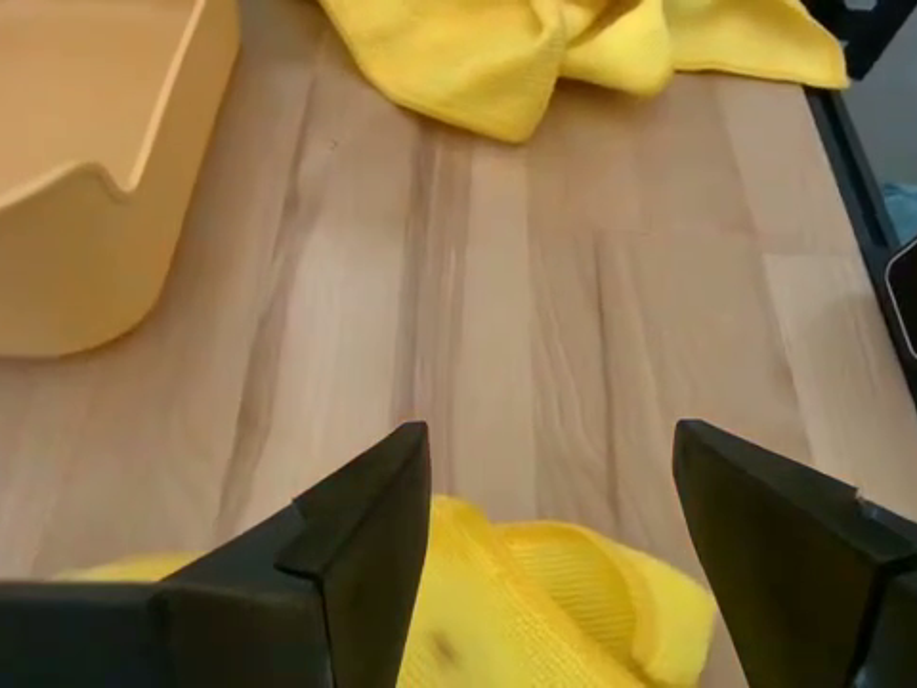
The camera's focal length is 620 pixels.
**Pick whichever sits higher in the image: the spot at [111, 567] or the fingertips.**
The fingertips.

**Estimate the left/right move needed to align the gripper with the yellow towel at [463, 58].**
Left by 2.3 cm.

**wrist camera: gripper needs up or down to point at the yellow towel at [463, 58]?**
Up.

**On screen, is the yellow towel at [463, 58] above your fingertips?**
Yes.

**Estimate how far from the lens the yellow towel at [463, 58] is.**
26.0 cm.

